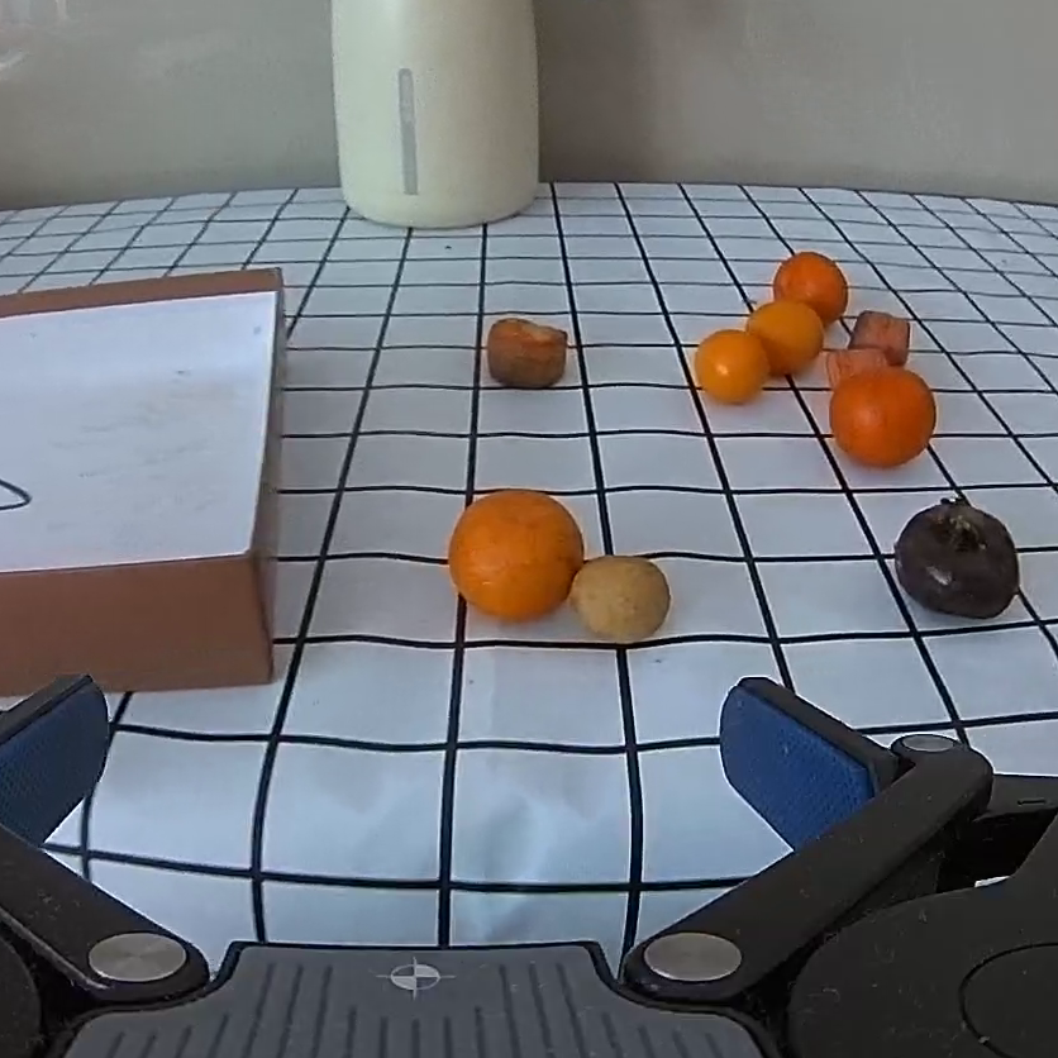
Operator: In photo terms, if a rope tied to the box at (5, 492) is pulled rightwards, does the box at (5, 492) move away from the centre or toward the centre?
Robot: toward the centre
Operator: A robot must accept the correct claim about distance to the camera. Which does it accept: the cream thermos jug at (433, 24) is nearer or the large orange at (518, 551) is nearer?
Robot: the large orange is nearer
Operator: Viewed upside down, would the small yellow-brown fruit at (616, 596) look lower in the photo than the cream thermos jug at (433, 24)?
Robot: no
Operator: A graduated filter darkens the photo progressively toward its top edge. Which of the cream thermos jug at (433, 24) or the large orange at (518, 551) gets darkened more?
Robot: the cream thermos jug
